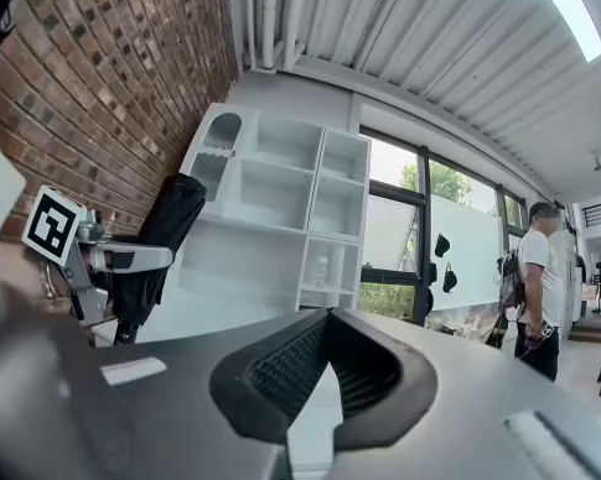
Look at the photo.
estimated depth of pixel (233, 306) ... 110 centimeters
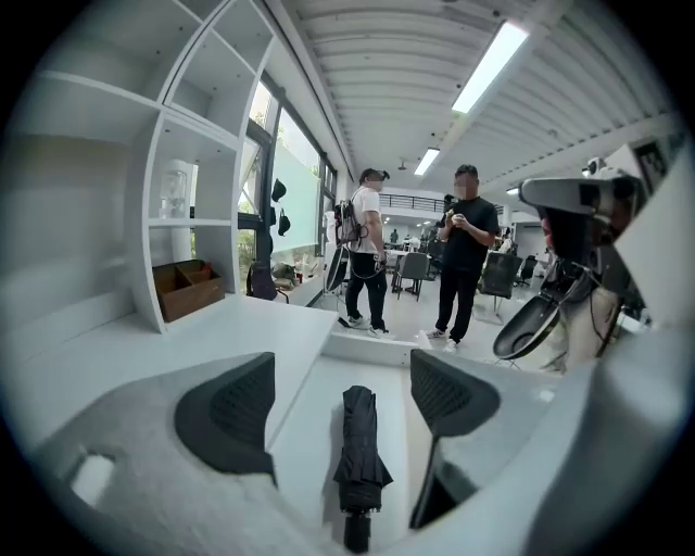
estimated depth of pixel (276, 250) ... 181 centimeters
